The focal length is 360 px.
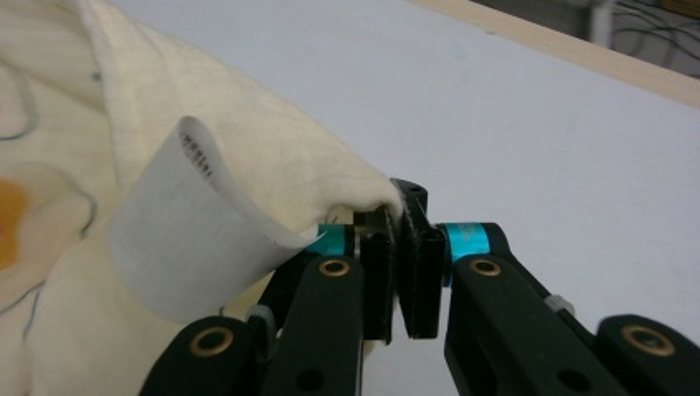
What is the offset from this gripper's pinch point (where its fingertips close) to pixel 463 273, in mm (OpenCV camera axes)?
(13, 8, -43)

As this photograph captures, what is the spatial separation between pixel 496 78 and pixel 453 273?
20.7cm

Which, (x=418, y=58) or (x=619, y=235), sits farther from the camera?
(x=418, y=58)

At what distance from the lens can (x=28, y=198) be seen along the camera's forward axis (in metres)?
0.155

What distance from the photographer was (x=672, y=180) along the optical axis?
203 millimetres

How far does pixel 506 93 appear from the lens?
231 millimetres

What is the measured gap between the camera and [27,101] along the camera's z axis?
17.5 centimetres

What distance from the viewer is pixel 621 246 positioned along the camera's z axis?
17.6 centimetres

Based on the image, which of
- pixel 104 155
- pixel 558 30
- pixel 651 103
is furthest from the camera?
pixel 558 30

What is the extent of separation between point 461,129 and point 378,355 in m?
0.135

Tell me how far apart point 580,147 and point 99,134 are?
25.8 cm

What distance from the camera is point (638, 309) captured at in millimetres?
159

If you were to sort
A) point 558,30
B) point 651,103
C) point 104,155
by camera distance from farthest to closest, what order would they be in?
point 558,30 → point 651,103 → point 104,155

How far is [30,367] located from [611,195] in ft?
0.880

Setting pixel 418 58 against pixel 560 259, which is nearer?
pixel 560 259

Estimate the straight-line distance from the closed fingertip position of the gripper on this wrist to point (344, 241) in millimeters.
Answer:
31

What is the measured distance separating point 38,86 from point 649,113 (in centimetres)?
35.7

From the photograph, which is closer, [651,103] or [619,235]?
[619,235]

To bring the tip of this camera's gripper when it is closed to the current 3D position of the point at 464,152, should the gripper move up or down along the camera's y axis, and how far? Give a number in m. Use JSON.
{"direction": "up", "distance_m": 0.032}

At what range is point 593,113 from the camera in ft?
0.750

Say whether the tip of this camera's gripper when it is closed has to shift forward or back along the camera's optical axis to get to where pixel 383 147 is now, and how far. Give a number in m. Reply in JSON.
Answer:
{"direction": "forward", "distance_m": 0.085}

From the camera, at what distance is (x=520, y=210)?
0.599 ft

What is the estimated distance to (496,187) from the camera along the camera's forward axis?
0.190 meters

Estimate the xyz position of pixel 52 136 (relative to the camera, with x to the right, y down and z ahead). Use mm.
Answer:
(-140, -29, 168)

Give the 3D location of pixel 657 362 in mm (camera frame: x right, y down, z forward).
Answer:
(43, 23, 49)

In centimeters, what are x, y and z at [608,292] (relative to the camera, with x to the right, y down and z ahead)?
(11.8, 4.4, 16.3)

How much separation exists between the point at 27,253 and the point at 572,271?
0.232 m
